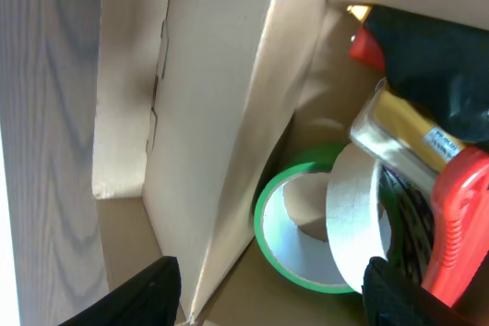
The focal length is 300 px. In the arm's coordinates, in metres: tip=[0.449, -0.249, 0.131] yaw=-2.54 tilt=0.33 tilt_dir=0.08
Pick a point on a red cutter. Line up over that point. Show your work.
Red cutter: pixel (483, 184)
Going straight down, the gripper lands at: (321, 161)
Error right in the picture ≈ 0.066 m
Error up in the picture ≈ 0.027 m (as if seen from straight overhead; perspective puts the point's pixel below the landing spot)
Picture right, in the arm's axes = (cos(yaw), sin(yaw)) = (cos(-2.54), sin(-2.54)) = (-0.824, -0.566)
Picture up, in the arm's axes = (-sin(yaw), cos(yaw)) = (0.566, -0.824)
Move = error right × picture right + error up × picture up = 0.066 × (-0.824, -0.566) + 0.027 × (0.566, -0.824) = (-0.039, -0.060) m
Goal = tip + move = (0.449, -0.249) + (-0.039, -0.060) = (0.410, -0.309) m
Distance to move = √((-0.039)² + (-0.060)²) = 0.072 m
Lined up already (within 0.02 m)? 0.072 ≥ 0.02, so no
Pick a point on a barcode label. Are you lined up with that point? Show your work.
Barcode label: pixel (435, 138)
Going straight down, the gripper lands at: (321, 161)
Error right in the picture ≈ 0.058 m
Error up in the picture ≈ 0.034 m
Picture right, in the arm's axes = (cos(yaw), sin(yaw)) = (cos(-2.54), sin(-2.54)) = (-0.824, -0.566)
Picture up, in the arm's axes = (-sin(yaw), cos(yaw)) = (0.566, -0.824)
Move = error right × picture right + error up × picture up = 0.058 × (-0.824, -0.566) + 0.034 × (0.566, -0.824) = (-0.029, -0.061) m
Goal = tip + move = (0.449, -0.249) + (-0.029, -0.061) = (0.420, -0.310) m
Distance to move = √((-0.029)² + (-0.061)²) = 0.068 m
Lined up (within 0.02 m)? 0.068 ≥ 0.02, so no
